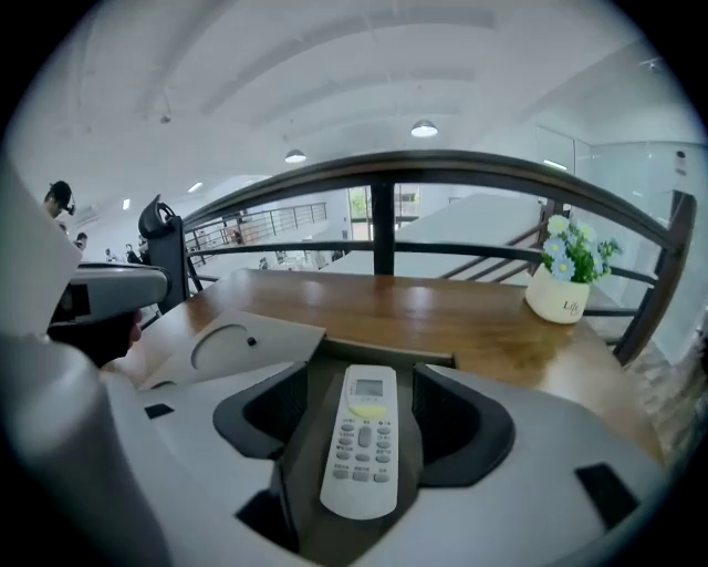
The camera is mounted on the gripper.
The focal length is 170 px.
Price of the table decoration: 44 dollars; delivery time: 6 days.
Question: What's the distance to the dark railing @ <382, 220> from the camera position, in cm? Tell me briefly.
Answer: Close to 41.8 cm.

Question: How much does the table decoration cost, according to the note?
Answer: 44 dollars

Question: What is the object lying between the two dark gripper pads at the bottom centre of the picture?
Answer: A remote control

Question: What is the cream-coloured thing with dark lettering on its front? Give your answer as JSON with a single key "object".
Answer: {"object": "flower pot"}

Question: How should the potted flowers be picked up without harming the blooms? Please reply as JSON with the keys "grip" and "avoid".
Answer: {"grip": "hold the sides of the pot and keep it upright", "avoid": "squeezing or pulling on the flowers and leaves"}

